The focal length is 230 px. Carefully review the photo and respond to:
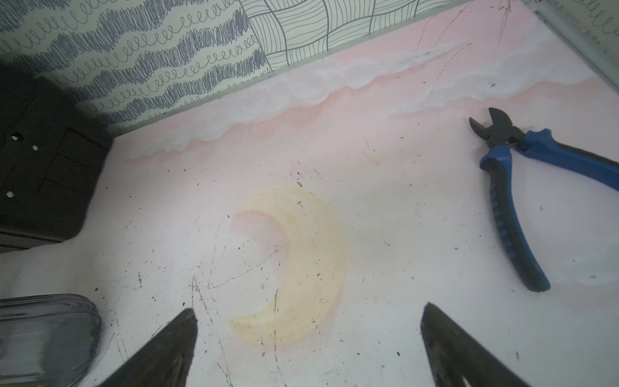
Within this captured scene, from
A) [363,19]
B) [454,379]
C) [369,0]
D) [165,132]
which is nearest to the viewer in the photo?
[454,379]

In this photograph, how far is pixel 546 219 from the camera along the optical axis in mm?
190

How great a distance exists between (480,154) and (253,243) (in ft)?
0.808

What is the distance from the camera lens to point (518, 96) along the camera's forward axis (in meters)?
0.237

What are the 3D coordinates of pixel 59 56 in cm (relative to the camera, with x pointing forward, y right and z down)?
(32.4, -36.5, -18.6)

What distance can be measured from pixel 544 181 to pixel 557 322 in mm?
104

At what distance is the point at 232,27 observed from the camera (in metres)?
0.325

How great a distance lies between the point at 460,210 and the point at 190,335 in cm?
22.2

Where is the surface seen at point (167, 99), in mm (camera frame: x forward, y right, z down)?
(407, -257, -158)

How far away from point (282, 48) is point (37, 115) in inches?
13.69

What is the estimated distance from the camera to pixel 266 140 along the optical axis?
0.311 m

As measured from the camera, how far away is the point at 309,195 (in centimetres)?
25.9

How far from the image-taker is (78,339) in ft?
0.790

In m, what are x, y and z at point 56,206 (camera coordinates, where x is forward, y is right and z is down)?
(0.314, -0.352, 0.017)

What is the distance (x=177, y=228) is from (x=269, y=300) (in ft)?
0.513

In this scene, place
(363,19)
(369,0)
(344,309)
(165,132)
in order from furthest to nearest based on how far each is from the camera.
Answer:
1. (165,132)
2. (363,19)
3. (369,0)
4. (344,309)

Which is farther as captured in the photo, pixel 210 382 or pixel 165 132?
pixel 165 132

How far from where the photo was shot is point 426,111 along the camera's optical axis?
0.260 m

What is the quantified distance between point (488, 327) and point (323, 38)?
1.256 feet

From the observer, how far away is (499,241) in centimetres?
19.3

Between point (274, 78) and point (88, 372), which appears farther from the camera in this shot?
point (274, 78)

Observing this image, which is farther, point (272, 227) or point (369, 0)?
point (369, 0)

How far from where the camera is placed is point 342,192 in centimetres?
25.0
